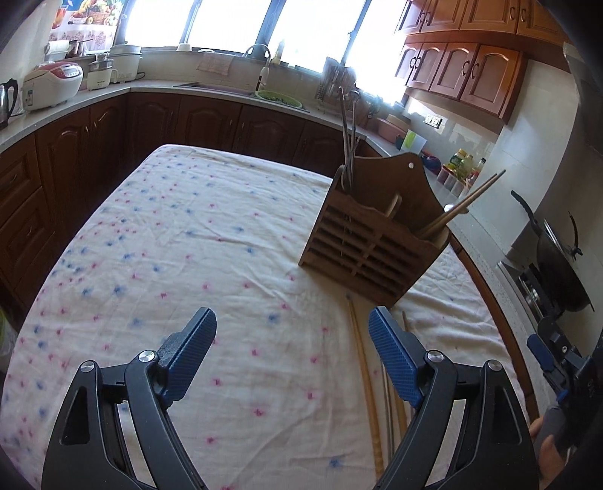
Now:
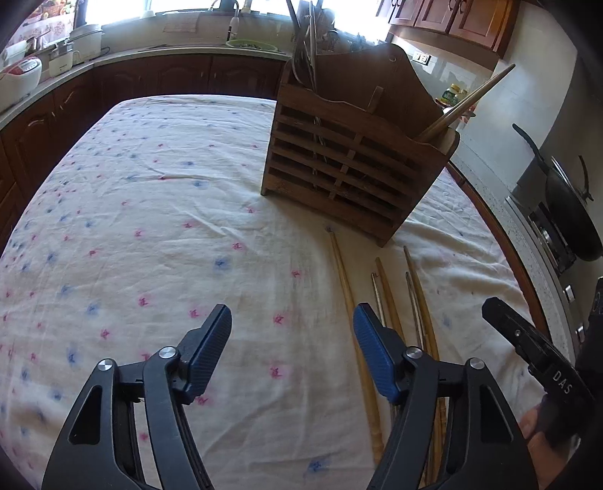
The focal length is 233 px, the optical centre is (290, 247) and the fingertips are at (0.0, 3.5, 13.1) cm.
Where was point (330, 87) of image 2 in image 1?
[361, 186]
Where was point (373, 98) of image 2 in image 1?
[394, 208]
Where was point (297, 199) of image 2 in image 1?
[325, 272]
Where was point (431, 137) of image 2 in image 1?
[431, 233]
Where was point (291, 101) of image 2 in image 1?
[335, 202]
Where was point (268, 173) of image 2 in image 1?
[308, 251]
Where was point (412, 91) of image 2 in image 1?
[421, 193]
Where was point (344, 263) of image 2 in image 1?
[358, 323]
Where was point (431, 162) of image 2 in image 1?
[429, 254]
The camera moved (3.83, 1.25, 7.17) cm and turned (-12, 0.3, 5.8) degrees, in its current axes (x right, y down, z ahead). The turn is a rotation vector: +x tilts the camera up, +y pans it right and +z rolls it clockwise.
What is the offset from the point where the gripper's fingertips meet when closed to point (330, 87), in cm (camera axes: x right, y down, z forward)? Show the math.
Match in image 1: (361, 186)
Lens distortion: too large to triangulate
Estimated depth ≈ 18.3 cm
Right of the camera ≈ 3.9 cm
Down from the camera ≈ -15.4 cm
Offset = (right, down, depth) − fingertips = (3.9, -15.4, 18.3) − (0.0, 3.5, 13.1) = (3.9, -18.9, 5.2) cm
Between the fingers? no
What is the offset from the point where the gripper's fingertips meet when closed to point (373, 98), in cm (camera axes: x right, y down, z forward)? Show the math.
Match in image 1: (394, 208)
Lens distortion: too large to triangulate
Estimated depth ≈ 13.6 cm
Right of the camera ≈ 6.0 cm
Down from the camera ≈ -10.8 cm
Offset = (right, down, depth) − fingertips = (6.0, -10.8, 13.6) − (0.0, 3.5, 13.1) = (6.0, -14.3, 0.5) cm
Between the fingers? no
